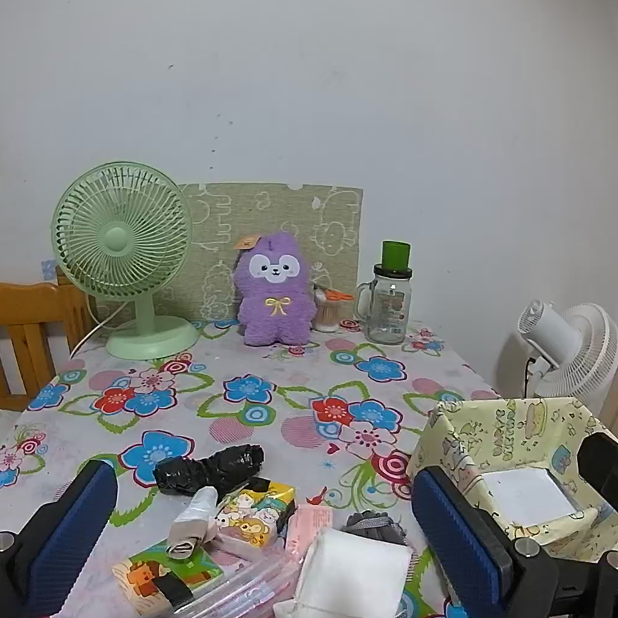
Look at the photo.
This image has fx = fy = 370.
(1) Is it false that the purple plush is smaller than the yellow cartoon tissue pack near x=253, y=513 in real life?
Solution: Yes.
(2) With +z pointing forward from the camera, does the yellow cartoon tissue pack have the lesser z coordinate compared with the purple plush?
Solution: Yes.
(3) Were the white fan near x=577, y=344 and the purple plush swapped, would the camera then see the white fan near x=577, y=344 to the left or right of the purple plush?
Solution: Left.
(4) With x counting up from the image's left edge, would assigning the green fan near x=122, y=221's x to the purple plush by mistake give an x that is too large or too small?
Solution: Too small.
(5) Asked to hand over the right-hand one of the two as seen in the picture, which would you give, the white fan near x=577, y=344 or the yellow cartoon tissue pack?
Solution: The white fan.
(6) With the photo rotated by one half turn, is the green fan near x=122, y=221 to the right or left of the yellow cartoon tissue pack?
Solution: Right.
